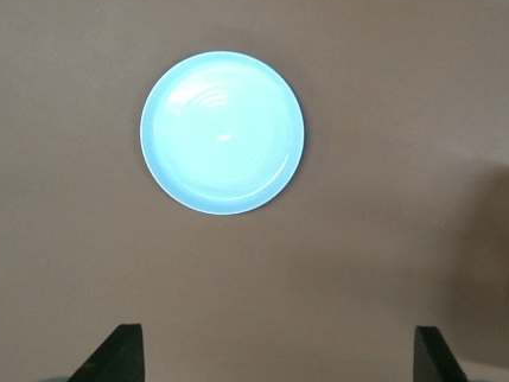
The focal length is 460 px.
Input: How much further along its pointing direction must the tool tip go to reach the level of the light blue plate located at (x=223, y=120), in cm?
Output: Approx. 38.2 cm.
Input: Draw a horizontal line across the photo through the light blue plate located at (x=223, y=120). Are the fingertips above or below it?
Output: In the photo, the fingertips are below the light blue plate located at (x=223, y=120).
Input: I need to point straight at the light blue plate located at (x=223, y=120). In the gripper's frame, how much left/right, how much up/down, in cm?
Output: You'd move 8.8 cm left and 9.7 cm up.
